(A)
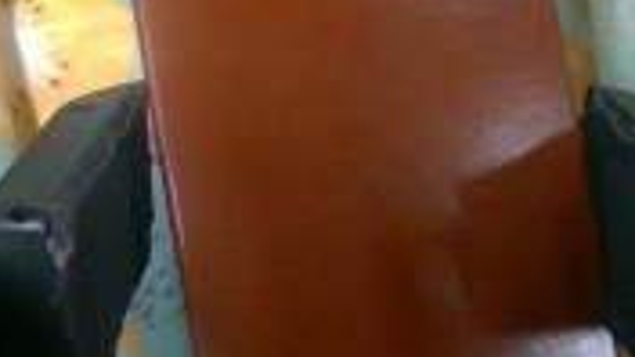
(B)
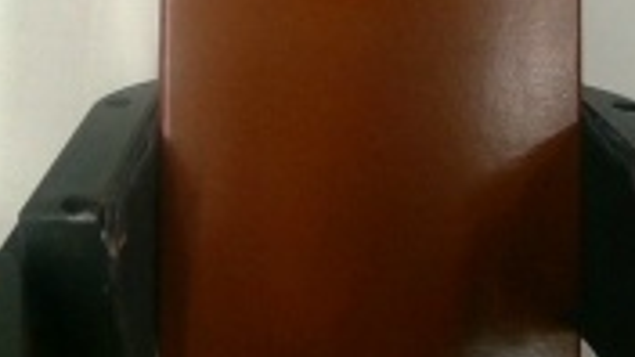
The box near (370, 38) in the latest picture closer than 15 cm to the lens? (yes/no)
yes

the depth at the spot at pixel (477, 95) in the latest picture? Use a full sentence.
The spot at pixel (477, 95) in the latest picture is at a depth of 8.5 cm.

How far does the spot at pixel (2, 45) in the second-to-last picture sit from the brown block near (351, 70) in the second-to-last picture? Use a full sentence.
The distance from the brown block near (351, 70) in the second-to-last picture to the spot at pixel (2, 45) in the second-to-last picture is 6.8 cm.

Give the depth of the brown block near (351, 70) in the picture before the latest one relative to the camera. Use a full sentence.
Along the camera's viewing axis, the brown block near (351, 70) in the picture before the latest one is 8.7 cm out.

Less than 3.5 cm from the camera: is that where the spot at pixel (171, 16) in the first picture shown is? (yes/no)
no

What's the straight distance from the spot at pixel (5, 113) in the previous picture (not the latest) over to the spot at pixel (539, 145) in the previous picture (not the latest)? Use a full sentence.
The 3D distance between the spot at pixel (5, 113) in the previous picture (not the latest) and the spot at pixel (539, 145) in the previous picture (not the latest) comes to 8.2 cm.

